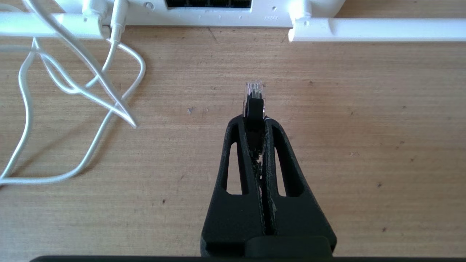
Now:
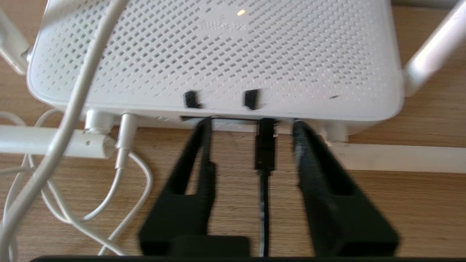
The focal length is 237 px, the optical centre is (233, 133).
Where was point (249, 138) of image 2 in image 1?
[227, 32]
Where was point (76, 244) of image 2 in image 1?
[80, 122]
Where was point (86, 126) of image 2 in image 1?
[83, 10]
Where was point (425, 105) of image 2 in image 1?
out of view
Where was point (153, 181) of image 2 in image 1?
[145, 69]
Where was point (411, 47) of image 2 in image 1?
out of view
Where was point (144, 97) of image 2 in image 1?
out of view
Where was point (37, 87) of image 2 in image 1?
out of view
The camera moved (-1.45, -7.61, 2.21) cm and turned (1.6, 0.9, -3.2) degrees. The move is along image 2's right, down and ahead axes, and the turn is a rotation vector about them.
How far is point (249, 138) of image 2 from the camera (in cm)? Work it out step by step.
In image 1: (227, 32)
Lens distortion: small
Without the rotation = (227, 32) rotated by (-1.6, -0.9, 3.2) degrees = (229, 39)
Parallax in y = 39 − 138 = -99 px
Pixels from centre = 39 − 133 = -94 px
Depth = (focal length × move down − pixels from centre × move ahead) ÷ parallax = (237 × (-7.61) − (-94) × 2.21) ÷ (-99) = (-1803.57 − (-207.74)) ÷ (-99) = -1595.83 ÷ (-99) = 16.1 cm
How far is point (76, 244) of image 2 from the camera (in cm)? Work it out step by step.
In image 1: (80, 122)
Lens distortion: small
Without the rotation = (80, 122) rotated by (-1.6, -0.9, 3.2) degrees = (76, 120)
Parallax in y = 120 − 244 = -124 px
Pixels from centre = 120 − 133 = -13 px
Depth = (focal length × move down − pixels from centre × move ahead) ÷ parallax = (237 × (-7.61) − (-13) × 2.21) ÷ (-124) = (-1803.57 − (-28.73)) ÷ (-124) = -1774.84 ÷ (-124) = 14.3 cm
